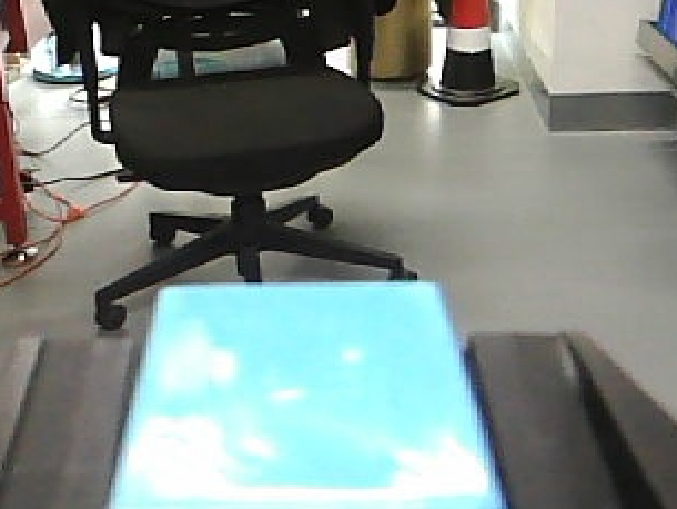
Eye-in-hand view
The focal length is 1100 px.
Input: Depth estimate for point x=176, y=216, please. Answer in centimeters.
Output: 237.9cm
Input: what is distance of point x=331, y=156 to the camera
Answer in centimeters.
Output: 190.2cm
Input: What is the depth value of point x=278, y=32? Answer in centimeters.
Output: 217.6cm
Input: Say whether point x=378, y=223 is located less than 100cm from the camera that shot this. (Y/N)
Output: N
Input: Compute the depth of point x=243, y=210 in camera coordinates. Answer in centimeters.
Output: 213.5cm
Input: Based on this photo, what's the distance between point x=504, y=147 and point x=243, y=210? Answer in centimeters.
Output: 96.9cm
